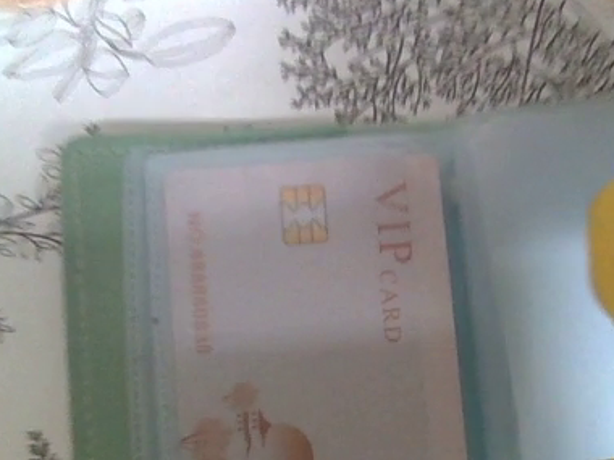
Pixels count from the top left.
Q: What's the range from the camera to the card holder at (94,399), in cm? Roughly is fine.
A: Roughly 13cm.
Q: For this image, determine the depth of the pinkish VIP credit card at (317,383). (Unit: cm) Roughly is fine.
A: Depth: 12cm.
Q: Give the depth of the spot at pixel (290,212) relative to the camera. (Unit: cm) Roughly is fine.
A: The camera is 12cm from the spot at pixel (290,212).
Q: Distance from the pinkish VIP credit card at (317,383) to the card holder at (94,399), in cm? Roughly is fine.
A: About 5cm.
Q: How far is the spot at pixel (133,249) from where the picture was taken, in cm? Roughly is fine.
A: About 13cm from the camera.
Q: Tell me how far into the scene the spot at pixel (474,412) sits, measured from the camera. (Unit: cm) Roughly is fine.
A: I'd estimate 12cm.
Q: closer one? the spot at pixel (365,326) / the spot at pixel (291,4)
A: I'd say the spot at pixel (365,326).
